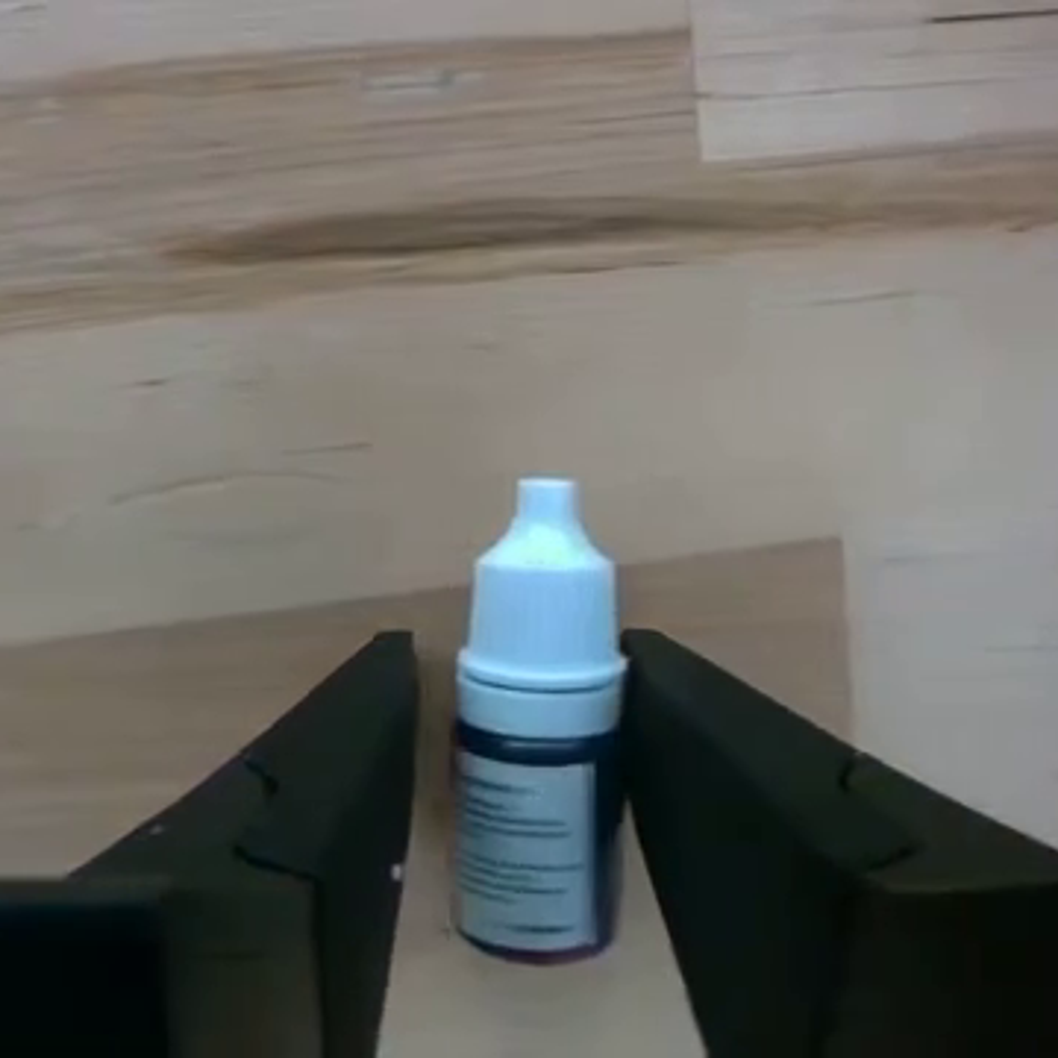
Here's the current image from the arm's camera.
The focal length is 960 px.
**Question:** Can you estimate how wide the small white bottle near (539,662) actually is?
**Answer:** 0.017 m

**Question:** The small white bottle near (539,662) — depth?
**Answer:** 0.100 m

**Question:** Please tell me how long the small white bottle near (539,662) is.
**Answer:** 0.051 m

